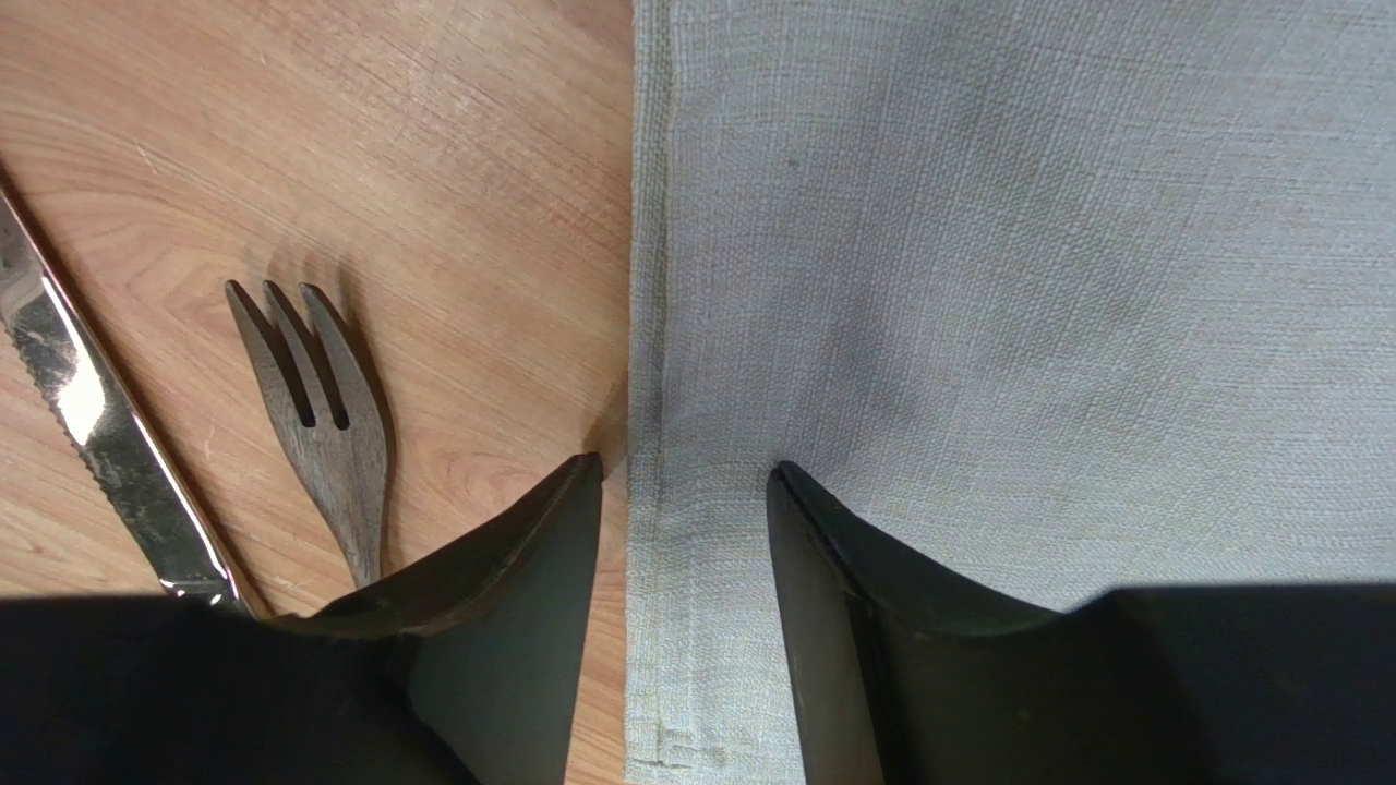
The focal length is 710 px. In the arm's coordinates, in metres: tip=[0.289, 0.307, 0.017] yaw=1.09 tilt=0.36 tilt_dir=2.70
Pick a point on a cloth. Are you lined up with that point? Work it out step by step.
Cloth: pixel (1015, 252)
Spot straight below the gripper: (686, 467)
Offset right in the picture ≈ 0.060 m
Offset up in the picture ≈ 0.048 m
Picture right, in the arm's axes = (cos(yaw), sin(yaw)) = (cos(1.09), sin(1.09)) = (0.462, 0.887)
Picture up, in the arm's axes = (-sin(yaw), cos(yaw)) = (-0.887, 0.462)
Move = offset right × picture right + offset up × picture up = 0.060 × (0.462, 0.887) + 0.048 × (-0.887, 0.462) = (-0.015, 0.075) m
Goal = tip + move = (0.289, 0.307) + (-0.015, 0.075) = (0.274, 0.382) m
Distance to move = √((-0.015)² + 0.075²) = 0.076 m
Lined up (within 0.02 m)? 0.076 ≥ 0.02, so no
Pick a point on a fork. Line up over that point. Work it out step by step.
Fork: pixel (327, 410)
Spot straight below the gripper: (686, 467)
Offset right in the picture ≈ -0.071 m
Offset up in the picture ≈ 0.017 m
Picture right, in the arm's axes = (cos(yaw), sin(yaw)) = (cos(1.09), sin(1.09)) = (0.462, 0.887)
Picture up, in the arm's axes = (-sin(yaw), cos(yaw)) = (-0.887, 0.462)
Move = offset right × picture right + offset up × picture up = -0.071 × (0.462, 0.887) + 0.017 × (-0.887, 0.462) = (-0.048, -0.055) m
Goal = tip + move = (0.289, 0.307) + (-0.048, -0.055) = (0.241, 0.252) m
Distance to move = √((-0.048)² + (-0.055)²) = 0.073 m
Lined up already (within 0.02 m)? 0.073 ≥ 0.02, so no
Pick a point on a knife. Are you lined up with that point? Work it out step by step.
Knife: pixel (70, 366)
Spot straight below the gripper: (686, 467)
Offset right in the picture ≈ -0.122 m
Offset up in the picture ≈ 0.026 m
Picture right, in the arm's axes = (cos(yaw), sin(yaw)) = (cos(1.09), sin(1.09)) = (0.462, 0.887)
Picture up, in the arm's axes = (-sin(yaw), cos(yaw)) = (-0.887, 0.462)
Move = offset right × picture right + offset up × picture up = -0.122 × (0.462, 0.887) + 0.026 × (-0.887, 0.462) = (-0.079, -0.096) m
Goal = tip + move = (0.289, 0.307) + (-0.079, -0.096) = (0.210, 0.211) m
Distance to move = √((-0.079)² + (-0.096)²) = 0.124 m
Lined up (within 0.02 m)? 0.124 ≥ 0.02, so no
